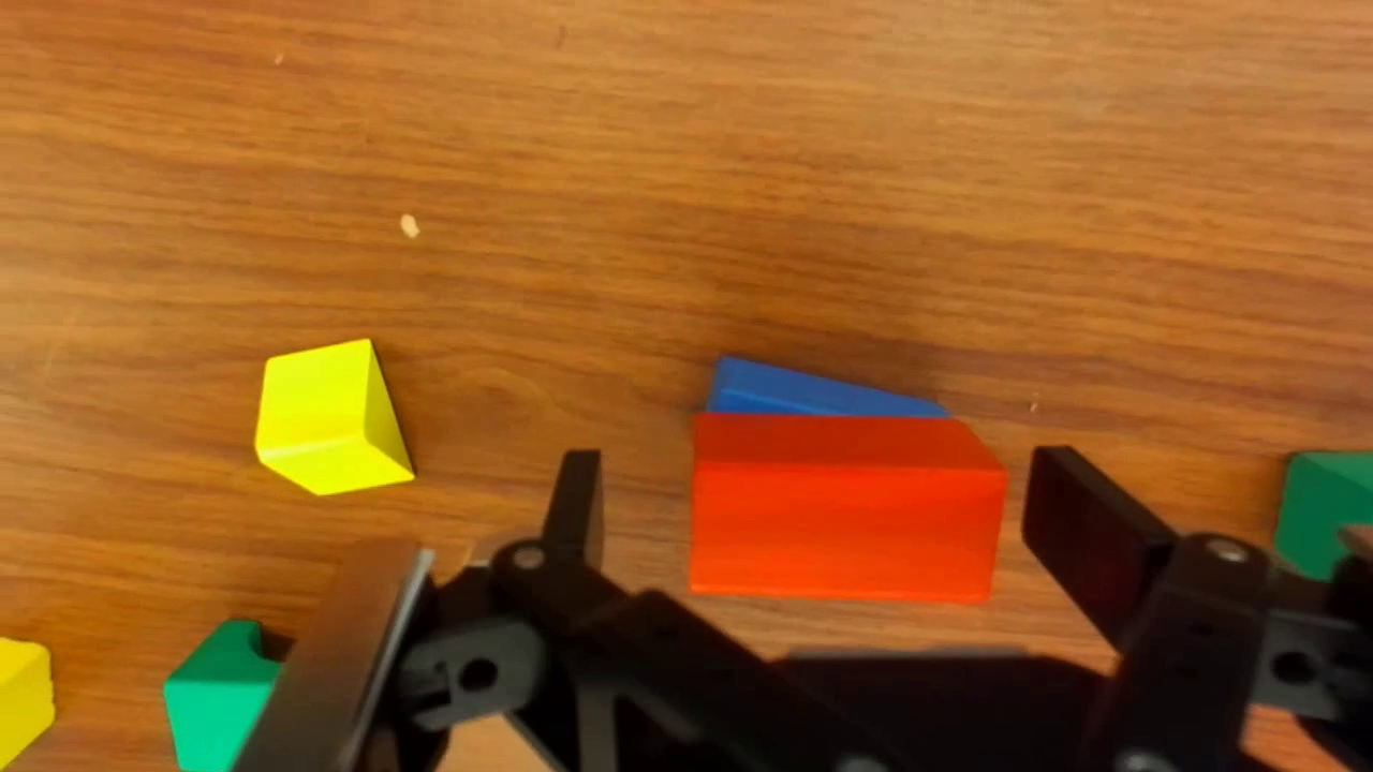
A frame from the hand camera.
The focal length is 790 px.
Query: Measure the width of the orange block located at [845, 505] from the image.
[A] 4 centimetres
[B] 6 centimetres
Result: A
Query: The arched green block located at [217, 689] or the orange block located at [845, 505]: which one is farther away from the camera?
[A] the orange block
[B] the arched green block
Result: B
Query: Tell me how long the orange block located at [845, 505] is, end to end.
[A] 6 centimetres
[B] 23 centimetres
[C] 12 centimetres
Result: A
